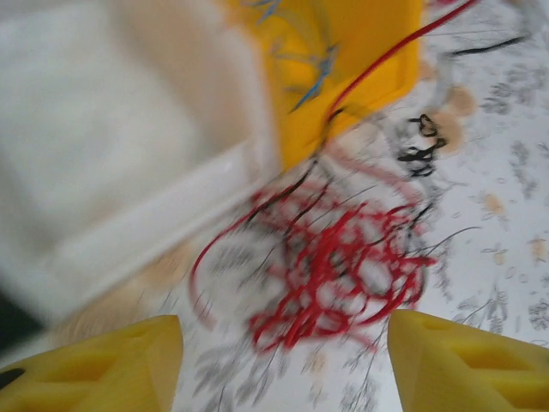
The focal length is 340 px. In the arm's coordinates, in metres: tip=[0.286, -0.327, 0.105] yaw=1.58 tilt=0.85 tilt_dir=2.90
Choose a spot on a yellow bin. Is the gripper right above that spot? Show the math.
Yellow bin: pixel (392, 63)
Spot straight below the gripper: (238, 331)
Gap right in the picture ≈ 0.082 m
Gap up in the picture ≈ 0.152 m
Picture right, in the arm's axes = (cos(yaw), sin(yaw)) = (cos(1.58), sin(1.58)) = (-0.009, 1.000)
Picture up, in the arm's axes = (-sin(yaw), cos(yaw)) = (-1.000, -0.009)
Move = gap right * picture right + gap up * picture up = 0.082 * (-0.009, 1.000) + 0.152 * (-1.000, -0.009) = (-0.153, 0.081) m
New position = tip + move = (0.286, -0.327) + (-0.153, 0.081) = (0.133, -0.246) m
Distance to move = sqrt((-0.153)^2 + 0.081^2) = 0.173 m
Lined up (within 0.02 m)? 0.173 >= 0.02, so no
